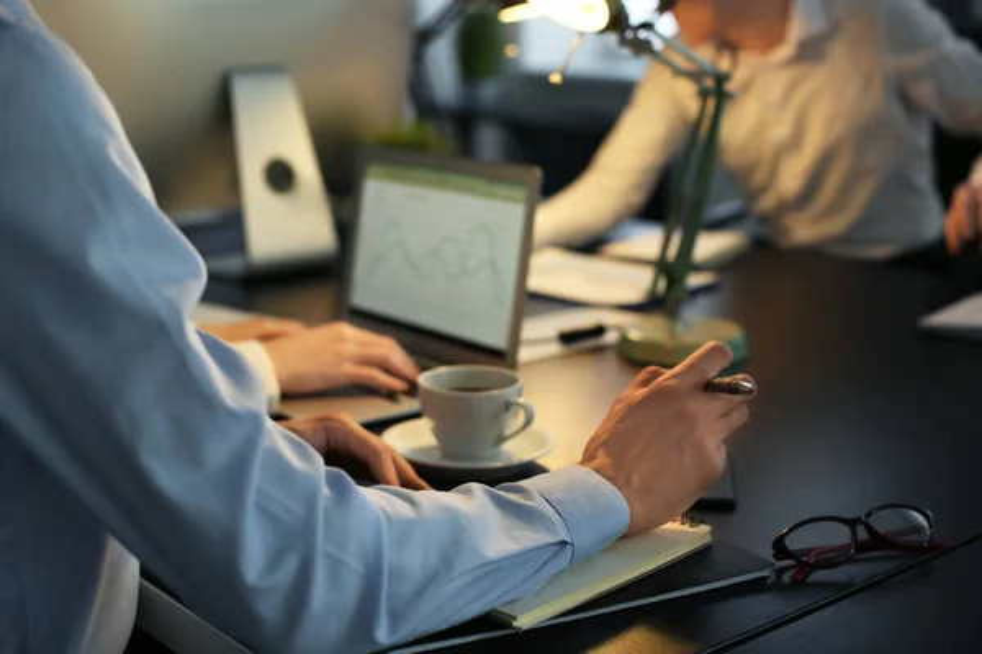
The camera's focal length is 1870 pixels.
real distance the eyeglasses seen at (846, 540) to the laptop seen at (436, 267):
0.59 m
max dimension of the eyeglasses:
0.13 m
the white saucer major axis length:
0.15 m
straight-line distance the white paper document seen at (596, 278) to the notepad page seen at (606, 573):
0.91 m
